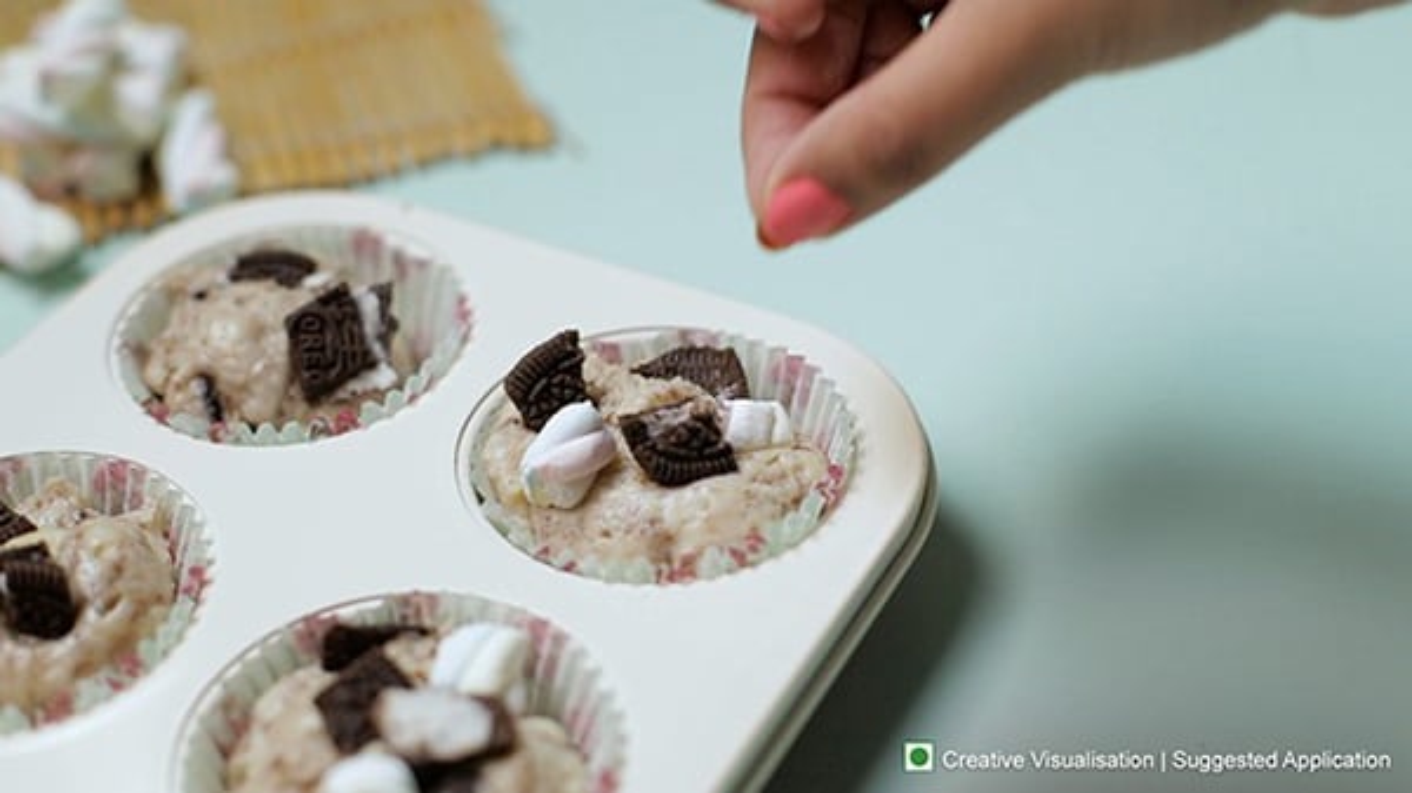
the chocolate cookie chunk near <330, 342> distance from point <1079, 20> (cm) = 15.8
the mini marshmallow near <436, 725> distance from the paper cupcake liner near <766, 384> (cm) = 10.2
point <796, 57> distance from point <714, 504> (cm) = 8.0
